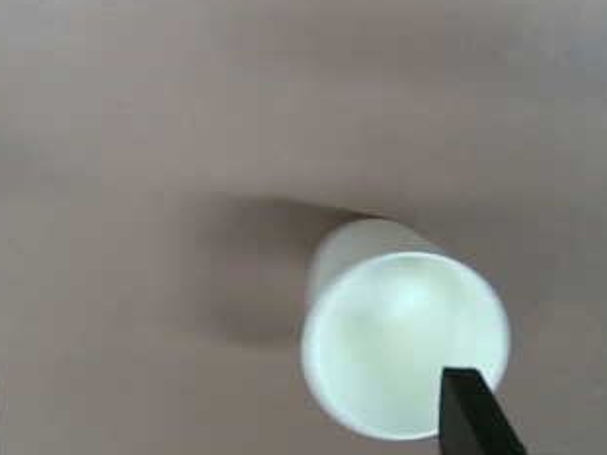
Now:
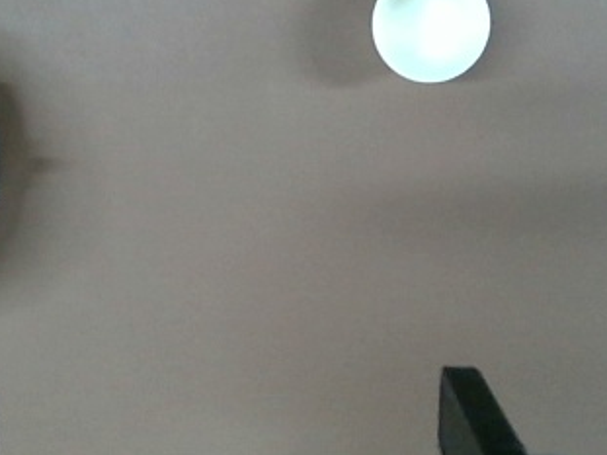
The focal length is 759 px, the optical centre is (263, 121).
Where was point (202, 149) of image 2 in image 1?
[20, 408]
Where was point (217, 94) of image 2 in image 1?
[55, 332]
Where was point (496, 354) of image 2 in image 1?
out of view
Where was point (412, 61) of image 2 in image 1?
[368, 408]
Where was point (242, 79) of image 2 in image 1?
[98, 315]
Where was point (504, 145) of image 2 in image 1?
out of view
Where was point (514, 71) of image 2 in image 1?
[513, 365]
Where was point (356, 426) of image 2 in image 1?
out of view
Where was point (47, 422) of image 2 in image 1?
out of view
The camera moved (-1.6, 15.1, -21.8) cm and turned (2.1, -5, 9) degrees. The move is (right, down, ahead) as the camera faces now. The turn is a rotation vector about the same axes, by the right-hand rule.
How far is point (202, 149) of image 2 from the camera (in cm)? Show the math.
Match in image 1: (20, 408)
Lens distortion: small
Without the rotation = (20, 408) rotated by (-2.1, 5, -9) degrees = (137, 463)
Shift in y = 463 - 149 = 314 px
Pixels from centre = 463 - 121 = 342 px
Depth = (focal length * move down - pixels from centre * move ahead) / shift = (759 * 15.1 - 342 * (-21.8)) / 314 = (11460.9 - (-7455.6)) / 314 = 18916.5 / 314 = 60.2 cm
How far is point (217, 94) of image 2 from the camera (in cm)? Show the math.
Match in image 1: (55, 332)
Lens distortion: small
Without the rotation = (55, 332) rotated by (-2.1, 5, -9) degrees = (160, 383)
Shift in y = 383 - 94 = 289 px
Pixels from centre = 383 - 121 = 262 px
Depth = (focal length * move down - pixels from centre * move ahead) / shift = (759 * 15.1 - 262 * (-21.8)) / 289 = (11460.9 - (-5711.6)) / 289 = 17172.5 / 289 = 59.4 cm
